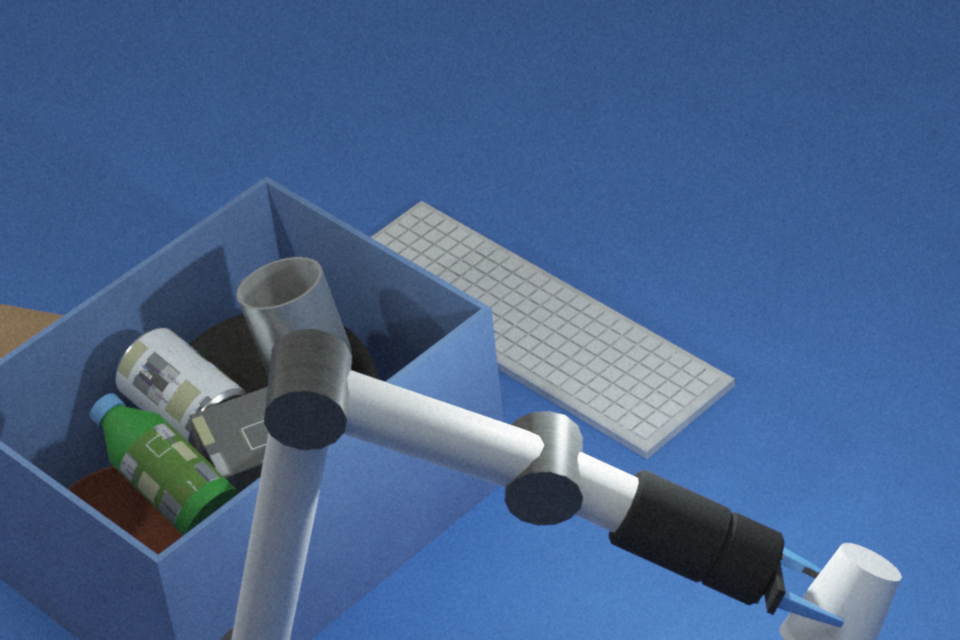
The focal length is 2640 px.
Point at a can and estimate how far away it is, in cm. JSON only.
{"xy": [172, 379], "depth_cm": 240.0}
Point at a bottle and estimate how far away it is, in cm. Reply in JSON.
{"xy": [161, 463], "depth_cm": 227.3}
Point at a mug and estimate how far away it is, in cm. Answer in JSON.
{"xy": [287, 303], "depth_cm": 236.8}
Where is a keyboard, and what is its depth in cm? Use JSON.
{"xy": [565, 336], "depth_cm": 263.7}
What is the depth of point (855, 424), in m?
2.54
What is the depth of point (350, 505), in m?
2.35
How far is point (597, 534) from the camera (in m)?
2.46
